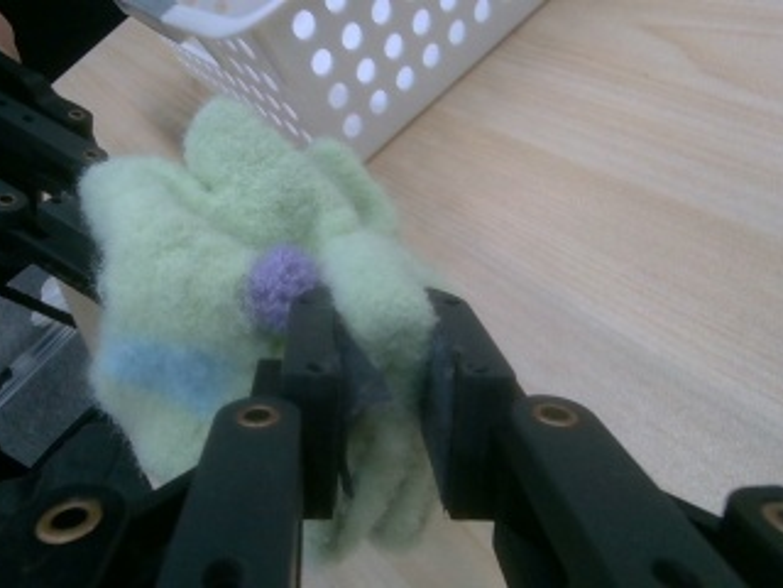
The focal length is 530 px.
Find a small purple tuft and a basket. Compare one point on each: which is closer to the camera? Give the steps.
Small purple tuft: at (285, 275), depth ≈ 9.1 cm
Basket: at (338, 67), depth ≈ 20.0 cm
Compare the depths: 9.1 < 20.0
Answer: small purple tuft
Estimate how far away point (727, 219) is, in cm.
15.4
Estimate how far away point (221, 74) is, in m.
0.28
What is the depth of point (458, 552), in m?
0.14
